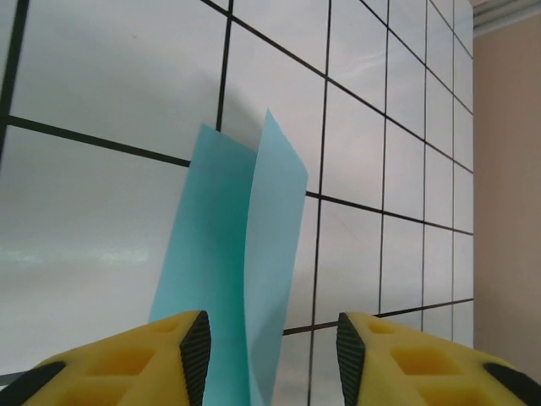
left or right of the gripper, the paper @ (x=230, y=261)? -> Left
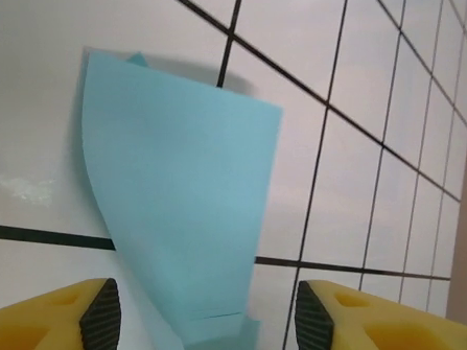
left or right of the gripper, the paper @ (x=179, y=149)? -> Left
